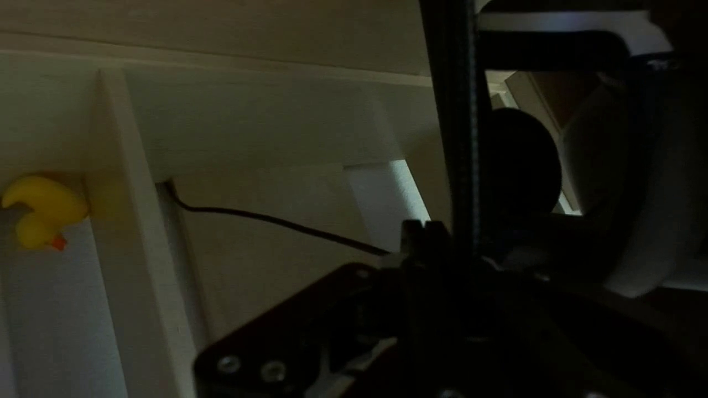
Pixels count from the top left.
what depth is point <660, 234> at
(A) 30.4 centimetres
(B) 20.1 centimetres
(B) 20.1 centimetres
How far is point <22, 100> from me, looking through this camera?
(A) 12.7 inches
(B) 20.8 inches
(A) 12.7 inches
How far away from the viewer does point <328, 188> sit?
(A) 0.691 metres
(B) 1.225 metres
(A) 0.691 metres
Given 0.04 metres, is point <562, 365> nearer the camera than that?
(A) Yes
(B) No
(B) No
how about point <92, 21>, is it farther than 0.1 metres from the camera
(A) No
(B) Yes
(B) Yes
